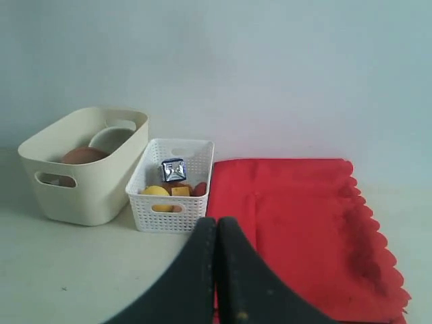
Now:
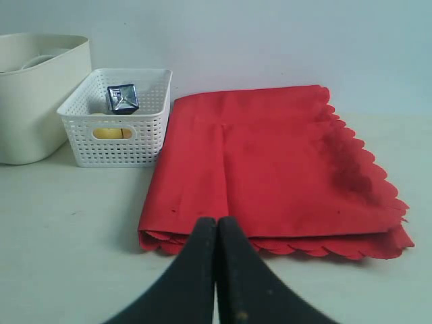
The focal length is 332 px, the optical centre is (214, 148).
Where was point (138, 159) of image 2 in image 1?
[184, 228]
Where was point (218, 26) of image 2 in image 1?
[255, 108]
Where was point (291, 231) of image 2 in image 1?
hidden
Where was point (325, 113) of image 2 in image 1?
[347, 186]
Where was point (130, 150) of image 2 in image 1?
[179, 221]
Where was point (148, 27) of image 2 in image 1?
[196, 106]
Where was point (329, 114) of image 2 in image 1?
[351, 188]
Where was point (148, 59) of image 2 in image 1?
[194, 130]
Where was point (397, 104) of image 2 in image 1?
[416, 179]
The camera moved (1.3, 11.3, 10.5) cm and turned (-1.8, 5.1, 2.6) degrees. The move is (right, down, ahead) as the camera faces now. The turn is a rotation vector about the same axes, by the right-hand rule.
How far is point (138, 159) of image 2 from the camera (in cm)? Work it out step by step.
Match in image 1: (184, 228)
Lens distortion: small
Without the rotation = (184, 228) rotated by (1.8, -5.1, -2.6) degrees = (158, 220)
Parallax in y = 220 − 159 = 61 px
Pixels from centre = 220 − 148 = 72 px
Depth = (focal length × move down − pixels from centre × move ahead) / parallax = (332 × 11.3 − 72 × 10.5) / 61 = (3751.6 − 756) / 61 = 2995.6 / 61 = 49.1 cm
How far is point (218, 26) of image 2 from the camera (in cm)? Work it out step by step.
Match in image 1: (255, 108)
Lens distortion: small
Without the rotation = (255, 108) rotated by (1.8, -5.1, -2.6) degrees = (223, 97)
Parallax in y = 97 − 26 = 71 px
Pixels from centre = 97 − 148 = -51 px
Depth = (focal length × move down − pixels from centre × move ahead) / parallax = (332 × 11.3 − (-51) × 10.5) / 71 = (3751.6 − (-535.5)) / 71 = 4287.1 / 71 = 60.4 cm
